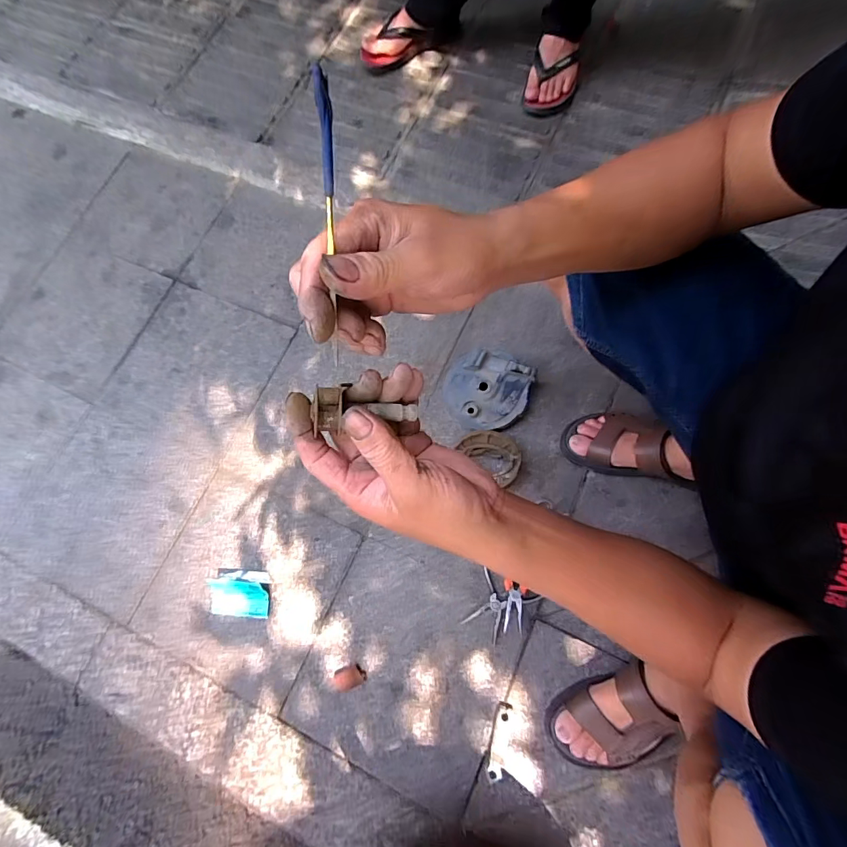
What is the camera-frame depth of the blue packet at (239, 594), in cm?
71.5
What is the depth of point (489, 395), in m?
0.74
